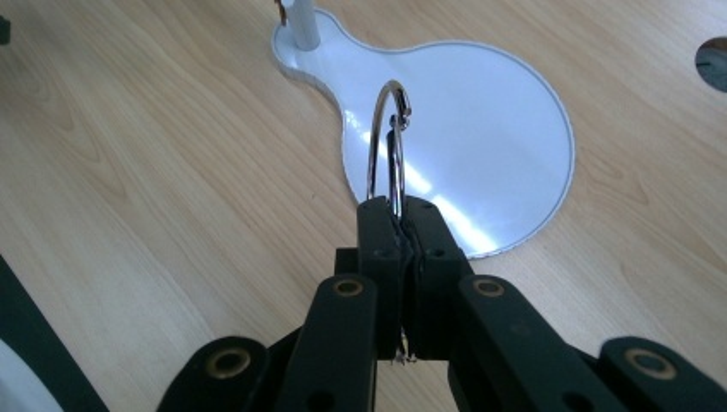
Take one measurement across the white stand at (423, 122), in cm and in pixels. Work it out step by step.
Actual size ≈ 24.8 cm
Endpoints: (273, 47), (565, 193)
Apparent size = √((565 - 273)² + (193 - 47)²) = 326 px
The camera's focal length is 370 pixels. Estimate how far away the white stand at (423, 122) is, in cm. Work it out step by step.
Distance = focal length · actual size / apparent size = 370 · 24.8 / 326 = 28.1 cm
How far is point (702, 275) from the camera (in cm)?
26.0
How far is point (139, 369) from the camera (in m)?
0.264
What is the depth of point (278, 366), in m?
0.060
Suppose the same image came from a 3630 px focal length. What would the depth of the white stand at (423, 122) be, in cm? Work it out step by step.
Distance = focal length · actual size / apparent size = 3630 · 24.8 / 326 = 276.1 cm
